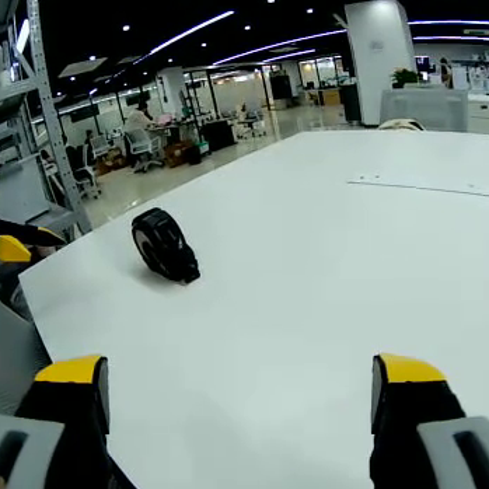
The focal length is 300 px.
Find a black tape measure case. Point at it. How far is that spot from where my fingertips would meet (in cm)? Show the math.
Where the fingertips would meet: pixel (250, 355), depth ≈ 12.5 cm
Black tape measure case: pixel (160, 241), depth ≈ 35.4 cm
Ahead = object depth − fingertip depth = 35.4 − 12.5 = 22.9 cm
Right of the fingertips ≈ -10.3 cm
Down from the fingertips ≈ -3.6 cm
Distance = √(ahead² + right² + down²) = √(22.9² + (-10.3)² + (-3.6)²) = 25.4 cm
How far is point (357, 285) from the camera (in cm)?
29.0
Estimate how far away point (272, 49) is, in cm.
528.2
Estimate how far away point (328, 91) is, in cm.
541.0
